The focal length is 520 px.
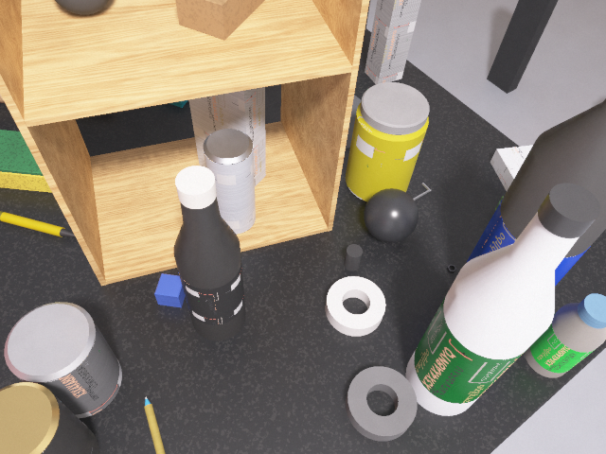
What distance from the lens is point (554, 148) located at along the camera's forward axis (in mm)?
413

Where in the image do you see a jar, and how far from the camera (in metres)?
(386, 139), 0.592 metres

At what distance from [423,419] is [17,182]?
1.857ft

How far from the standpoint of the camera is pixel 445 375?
46.3cm

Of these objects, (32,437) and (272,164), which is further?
(272,164)

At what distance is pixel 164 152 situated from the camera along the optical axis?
28.29 inches

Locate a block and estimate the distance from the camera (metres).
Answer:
[169,290], 0.568 metres

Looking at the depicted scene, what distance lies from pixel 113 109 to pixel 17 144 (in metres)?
0.335

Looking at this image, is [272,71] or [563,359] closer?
[272,71]

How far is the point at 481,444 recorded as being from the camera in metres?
0.515

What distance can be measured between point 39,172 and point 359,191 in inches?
15.91

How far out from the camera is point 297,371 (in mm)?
549

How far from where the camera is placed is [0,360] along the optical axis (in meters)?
0.540

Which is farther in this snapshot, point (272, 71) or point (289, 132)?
point (289, 132)

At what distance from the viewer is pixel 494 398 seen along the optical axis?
0.542 meters

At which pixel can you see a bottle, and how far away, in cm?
(498, 306), 37.1 cm

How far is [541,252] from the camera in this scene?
331mm

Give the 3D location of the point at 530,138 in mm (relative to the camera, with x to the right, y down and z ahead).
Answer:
(931, -362, 2112)

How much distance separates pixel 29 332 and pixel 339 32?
37.9cm

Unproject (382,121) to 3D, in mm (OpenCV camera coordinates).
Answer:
(89, -119, 581)

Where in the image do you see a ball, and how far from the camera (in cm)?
[391, 215], 60.5 cm
